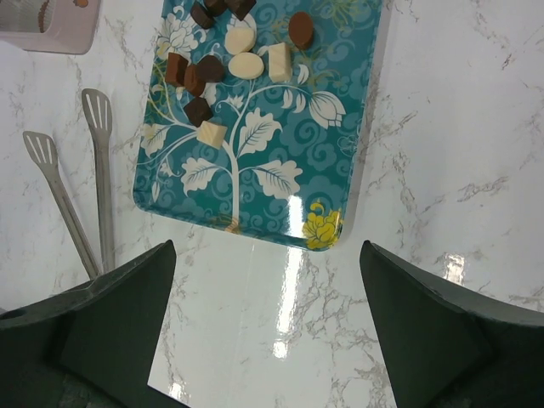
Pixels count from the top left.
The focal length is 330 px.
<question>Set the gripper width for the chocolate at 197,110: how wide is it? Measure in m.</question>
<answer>0.027 m</answer>
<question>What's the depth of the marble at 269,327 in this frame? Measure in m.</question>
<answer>0.350 m</answer>
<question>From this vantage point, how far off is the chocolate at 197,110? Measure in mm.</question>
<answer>375 mm</answer>
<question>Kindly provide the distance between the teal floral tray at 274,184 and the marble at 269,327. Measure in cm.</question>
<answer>15.1 cm</answer>
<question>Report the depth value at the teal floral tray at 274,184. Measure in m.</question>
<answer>0.349 m</answer>
